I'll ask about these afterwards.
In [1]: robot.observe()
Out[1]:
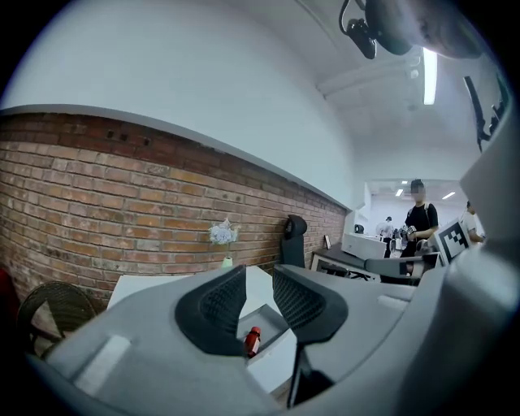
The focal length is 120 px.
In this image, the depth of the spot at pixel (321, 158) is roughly 110.0cm.
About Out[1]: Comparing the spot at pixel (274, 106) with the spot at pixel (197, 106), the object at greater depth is the spot at pixel (274, 106).
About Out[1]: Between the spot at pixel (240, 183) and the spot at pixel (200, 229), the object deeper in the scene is the spot at pixel (240, 183).
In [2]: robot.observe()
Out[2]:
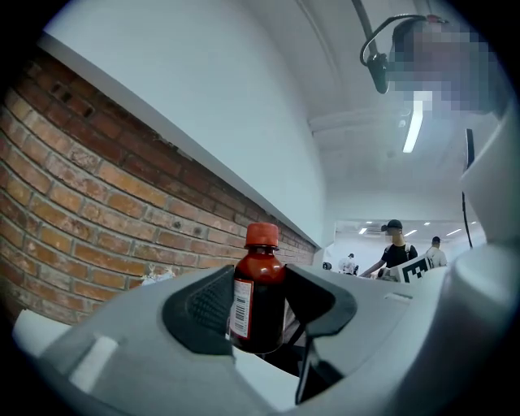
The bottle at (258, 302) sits 9.3cm from the camera.
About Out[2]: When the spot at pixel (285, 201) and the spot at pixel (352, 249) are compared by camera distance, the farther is the spot at pixel (352, 249).
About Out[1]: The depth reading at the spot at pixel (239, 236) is 74.3cm.
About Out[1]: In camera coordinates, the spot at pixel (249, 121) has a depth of 57.7cm.
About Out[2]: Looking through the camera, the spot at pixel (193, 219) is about 42.7cm away.
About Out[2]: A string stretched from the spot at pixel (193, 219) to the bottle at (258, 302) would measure 41.9cm.
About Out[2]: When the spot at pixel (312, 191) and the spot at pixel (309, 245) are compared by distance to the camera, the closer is the spot at pixel (312, 191).
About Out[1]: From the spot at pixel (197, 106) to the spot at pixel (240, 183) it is 46.4cm.
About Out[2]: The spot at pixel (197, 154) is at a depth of 35.0cm.
